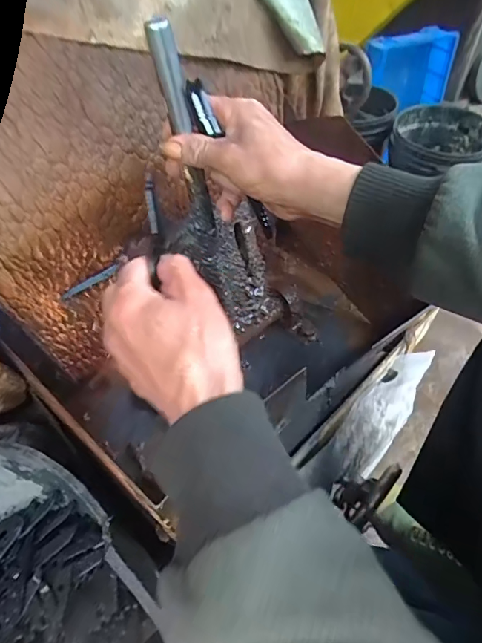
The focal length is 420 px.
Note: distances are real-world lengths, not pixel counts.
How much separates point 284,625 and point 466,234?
0.231 metres

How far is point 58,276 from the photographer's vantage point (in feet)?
1.396

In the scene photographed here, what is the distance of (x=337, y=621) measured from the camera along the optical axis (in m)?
0.161

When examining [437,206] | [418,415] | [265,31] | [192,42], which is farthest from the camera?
[418,415]

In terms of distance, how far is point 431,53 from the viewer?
63.40 inches

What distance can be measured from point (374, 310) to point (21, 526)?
475 millimetres

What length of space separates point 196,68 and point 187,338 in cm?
33.3

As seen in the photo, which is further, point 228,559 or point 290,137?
point 290,137

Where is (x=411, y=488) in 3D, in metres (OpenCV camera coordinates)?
(0.218, 0.213, 0.542)

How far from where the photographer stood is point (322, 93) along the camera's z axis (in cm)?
63.5

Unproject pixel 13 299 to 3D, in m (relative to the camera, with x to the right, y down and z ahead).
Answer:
(-0.202, -0.019, 0.377)

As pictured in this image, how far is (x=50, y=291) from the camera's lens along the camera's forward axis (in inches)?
16.97

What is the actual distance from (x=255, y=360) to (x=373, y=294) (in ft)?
0.593

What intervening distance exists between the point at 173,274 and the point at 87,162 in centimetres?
17.9

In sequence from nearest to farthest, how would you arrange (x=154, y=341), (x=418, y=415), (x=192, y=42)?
(x=154, y=341) < (x=192, y=42) < (x=418, y=415)

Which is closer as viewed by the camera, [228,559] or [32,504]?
[228,559]

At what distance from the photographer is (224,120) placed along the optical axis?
348 mm

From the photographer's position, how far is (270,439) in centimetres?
22.7

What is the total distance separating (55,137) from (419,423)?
1161 mm

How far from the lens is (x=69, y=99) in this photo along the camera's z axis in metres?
0.358

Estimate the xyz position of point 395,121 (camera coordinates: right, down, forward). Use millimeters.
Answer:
(591, -763, 1621)

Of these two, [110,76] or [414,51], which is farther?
[414,51]

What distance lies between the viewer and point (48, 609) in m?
0.360
